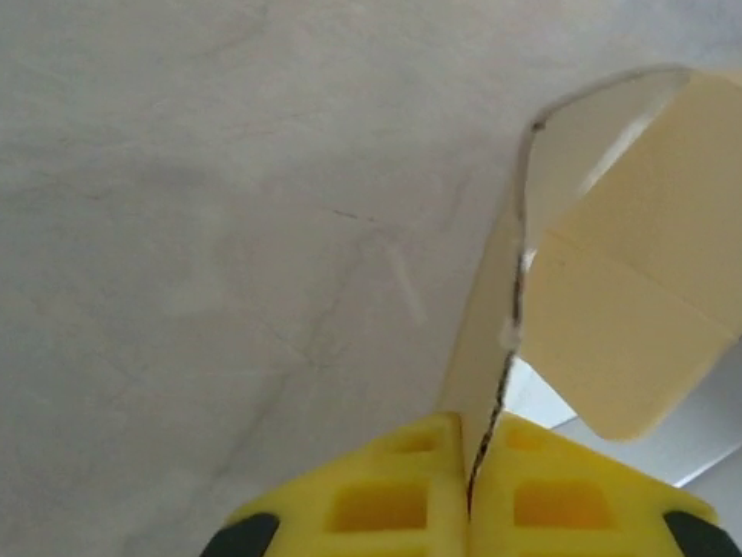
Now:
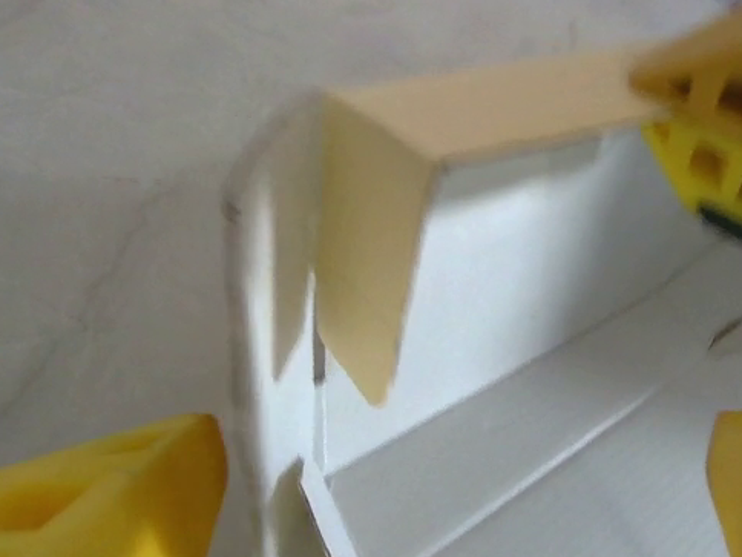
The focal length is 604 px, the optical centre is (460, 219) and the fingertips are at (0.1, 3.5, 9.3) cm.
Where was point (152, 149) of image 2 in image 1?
[366, 183]
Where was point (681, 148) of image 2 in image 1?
out of view
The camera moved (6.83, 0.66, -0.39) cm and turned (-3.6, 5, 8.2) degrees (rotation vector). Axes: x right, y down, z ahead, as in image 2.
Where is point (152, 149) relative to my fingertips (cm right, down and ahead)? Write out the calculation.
In image 1: (366, 183)
Lens distortion: small
Without the rotation = (366, 183) rotated by (3.6, -5, -8.2) degrees = (304, 162)
Parallax in x = 304 - 152 = 152 px
Pixels from centre = 304 - 460 = -156 px
Depth = (focal length · move right - pixels from centre · move ahead) / parallax = (604 · 6.83 - (-156) · (-0.39)) / 152 = (4125.32 - 60.84) / 152 = 4064.48 / 152 = 26.7 cm
Right of the camera = (x - centre x) · depth / focal length = (152 - 460) · 26.7 / 604 = -13.6 cm
Down from the camera = (y - centre y) · depth / focal length = (149 - 219) · 26.7 / 604 = -3.1 cm
Offset = (right, down, depth) - fingertips = (-13.6, -3.1, 26.7) - (0.1, 3.5, 9.3) = (-13.7, -6.6, 17.4) cm
Between the fingers? no
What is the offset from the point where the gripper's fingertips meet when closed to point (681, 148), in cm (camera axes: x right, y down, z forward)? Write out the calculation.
In image 1: out of view, so can't triangulate
Depth by eye ≈ 15.3 cm
Right of the camera = (x - centre x) · depth / focal length = (681 - 460) · 15.3 / 604 = 5.6 cm
Down from the camera = (y - centre y) · depth / focal length = (148 - 219) · 15.3 / 604 = -1.8 cm
Offset = (right, down, depth) - fingertips = (5.6, -1.8, 15.3) - (0.1, 3.5, 9.3) = (5.5, -5.3, 6.0) cm
Between the fingers? no
